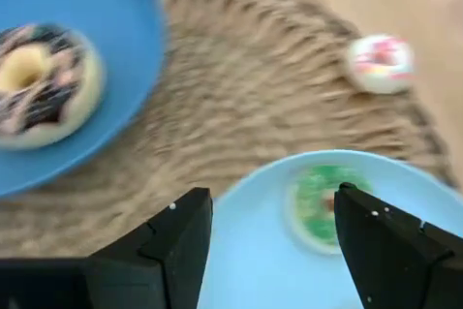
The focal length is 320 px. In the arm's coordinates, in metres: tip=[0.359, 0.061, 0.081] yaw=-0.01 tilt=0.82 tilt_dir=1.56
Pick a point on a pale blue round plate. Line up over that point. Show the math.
Pale blue round plate: pixel (251, 255)
Where the gripper would land: (262, 235)
Offset right in the image ≈ -0.006 m
Offset up in the image ≈ -0.010 m
Image right, in the arm's axes = (cos(yaw), sin(yaw)) = (cos(-0.01), sin(-0.01)) = (1.000, -0.010)
Image up, in the arm's axes = (-sin(yaw), cos(yaw)) = (0.010, 1.000)
Move = offset right × image right + offset up × image up = -0.006 × (1.000, -0.010) + (-0.010) × (0.010, 1.000) = (-0.006, -0.010) m
New position = tip + move = (0.359, 0.061) + (-0.006, -0.010) = (0.353, 0.051) m
Length of the move = √((-0.006)² + (-0.010)²) = 0.012 m
Lined up already (within 0.02 m)? 0.012 < 0.02, so yes
